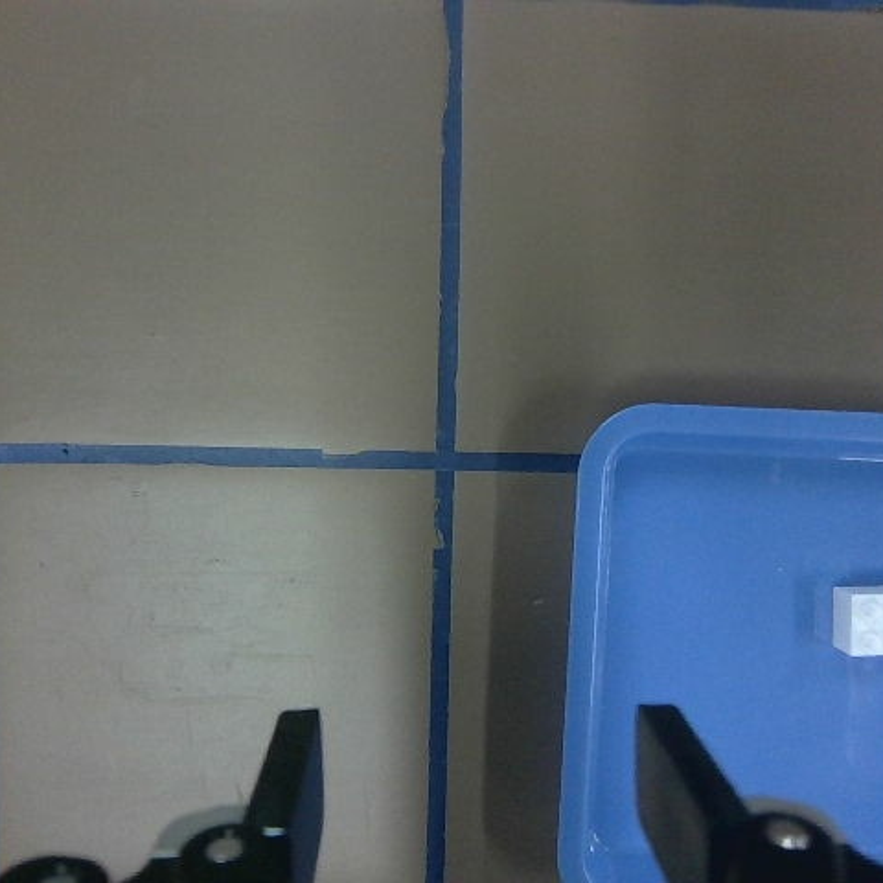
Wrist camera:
Operator: How far forward is the white block at <880, 620>, measured from the fingertips along where the gripper points? Use metres.
Robot: 0.269 m.
Operator: Identify whether the white block at <880, 620> is left or right of the gripper in the image.
Robot: Right.
